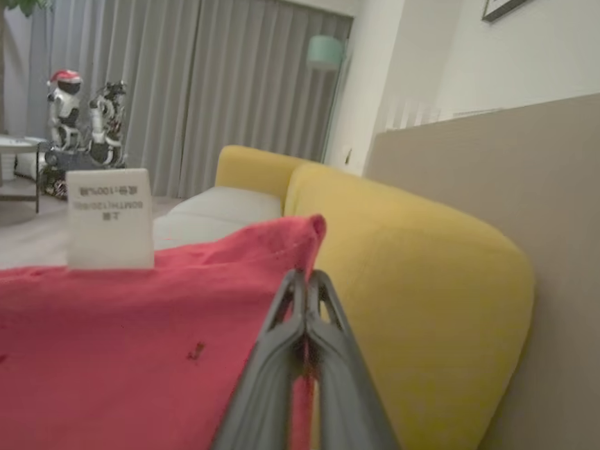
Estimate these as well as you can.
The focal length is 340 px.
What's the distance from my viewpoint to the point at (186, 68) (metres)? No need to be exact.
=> 3.4
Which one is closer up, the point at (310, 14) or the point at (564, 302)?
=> point at (564, 302)
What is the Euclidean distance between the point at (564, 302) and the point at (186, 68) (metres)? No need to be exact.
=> 3.7
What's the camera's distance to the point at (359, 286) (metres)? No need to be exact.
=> 0.5
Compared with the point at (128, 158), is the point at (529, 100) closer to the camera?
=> yes
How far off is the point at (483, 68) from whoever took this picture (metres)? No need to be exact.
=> 1.3
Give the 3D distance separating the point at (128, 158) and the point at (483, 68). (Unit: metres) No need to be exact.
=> 3.3
